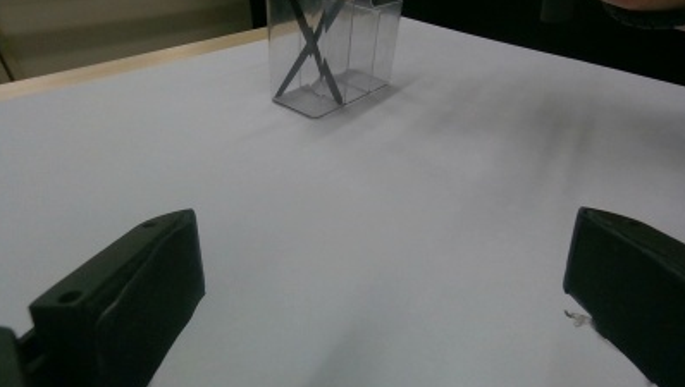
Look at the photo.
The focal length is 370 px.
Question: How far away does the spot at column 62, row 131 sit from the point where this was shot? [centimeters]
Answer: 29.2 cm.

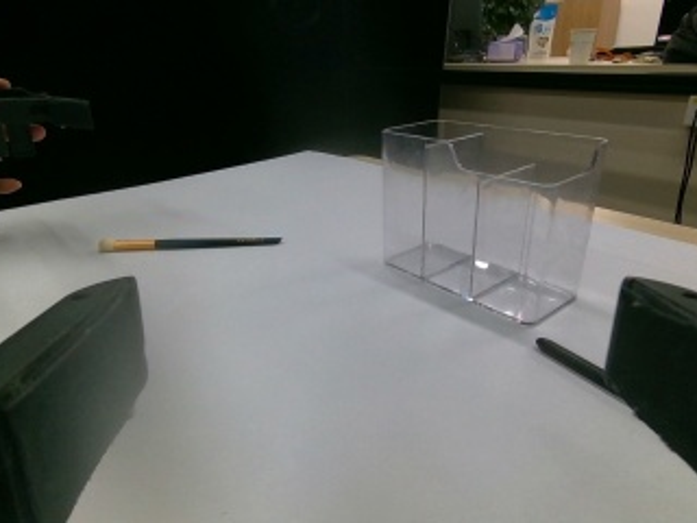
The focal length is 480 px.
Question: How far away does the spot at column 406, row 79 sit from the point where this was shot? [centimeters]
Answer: 145.2 cm.

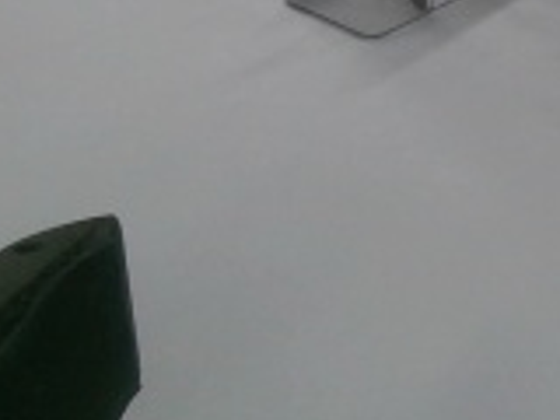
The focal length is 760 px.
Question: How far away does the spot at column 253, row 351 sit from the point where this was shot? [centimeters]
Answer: 20.6 cm.

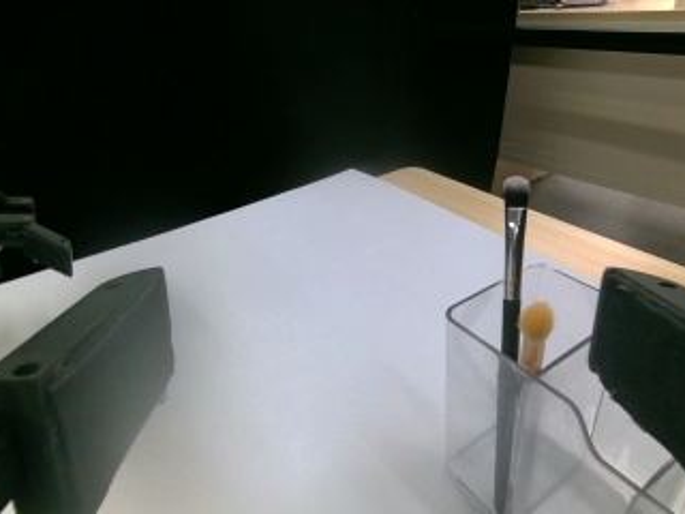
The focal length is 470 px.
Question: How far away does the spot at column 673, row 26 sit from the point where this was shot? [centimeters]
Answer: 93.4 cm.

